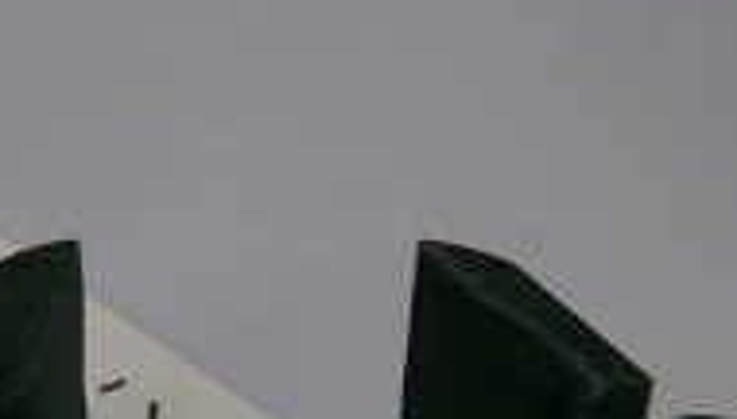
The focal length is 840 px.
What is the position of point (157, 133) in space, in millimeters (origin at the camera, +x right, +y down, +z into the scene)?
(-80, -29, 317)

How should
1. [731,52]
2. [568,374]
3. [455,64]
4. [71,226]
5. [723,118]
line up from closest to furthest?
[568,374], [71,226], [455,64], [723,118], [731,52]

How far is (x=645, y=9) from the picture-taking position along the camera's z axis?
0.49m

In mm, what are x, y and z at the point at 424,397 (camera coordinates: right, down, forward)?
(7, 24, 108)

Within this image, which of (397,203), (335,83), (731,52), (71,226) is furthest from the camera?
(731,52)

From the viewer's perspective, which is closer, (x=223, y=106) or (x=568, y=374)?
(x=568, y=374)

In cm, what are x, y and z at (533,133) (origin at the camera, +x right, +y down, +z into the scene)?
(6.8, -3.2, 39.4)

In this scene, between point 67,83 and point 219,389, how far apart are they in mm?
152

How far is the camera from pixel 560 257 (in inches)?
13.77

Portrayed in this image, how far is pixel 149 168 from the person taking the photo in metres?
0.30

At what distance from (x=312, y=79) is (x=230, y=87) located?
0.04 m

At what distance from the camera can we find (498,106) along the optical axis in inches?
15.64

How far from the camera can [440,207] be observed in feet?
1.13

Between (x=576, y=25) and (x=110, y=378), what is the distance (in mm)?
324

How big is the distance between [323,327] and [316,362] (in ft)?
0.05

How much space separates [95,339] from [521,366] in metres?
0.17

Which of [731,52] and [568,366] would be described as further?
[731,52]

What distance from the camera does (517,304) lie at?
0.09 metres

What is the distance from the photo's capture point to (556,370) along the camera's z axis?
0.08m

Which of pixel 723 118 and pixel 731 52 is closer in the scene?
pixel 723 118

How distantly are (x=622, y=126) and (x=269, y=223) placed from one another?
0.19m

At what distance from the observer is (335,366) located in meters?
0.28

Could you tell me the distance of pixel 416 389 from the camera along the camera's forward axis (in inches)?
4.41
